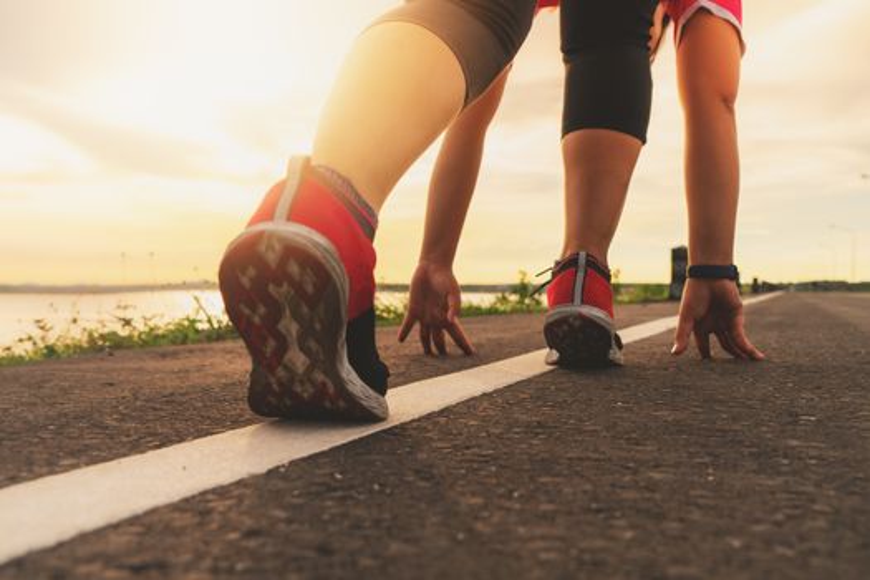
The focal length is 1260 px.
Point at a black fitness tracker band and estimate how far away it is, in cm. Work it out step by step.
Position in the image: (713, 272)
Endpoints: (686, 270), (739, 274)
Size in the image = √((739 - 686)² + (274 - 270)²) = 53 px
Real size ≈ 6.7 cm
Distance from the camera = focal length × real size / size in the image = 1260 × 6.7 / 53 = 159.3 cm
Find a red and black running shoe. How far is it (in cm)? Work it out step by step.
Position in the image: (309, 300)
Endpoints: (295, 161), (319, 416)
Size in the image = √((319 - 295)² + (416 - 161)²) = 256 px
Real size ≈ 22.2 cm
Distance from the camera = focal length × real size / size in the image = 1260 × 22.2 / 256 = 109.3 cm
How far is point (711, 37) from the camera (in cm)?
161.9
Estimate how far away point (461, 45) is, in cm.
119.2
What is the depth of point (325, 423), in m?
1.131
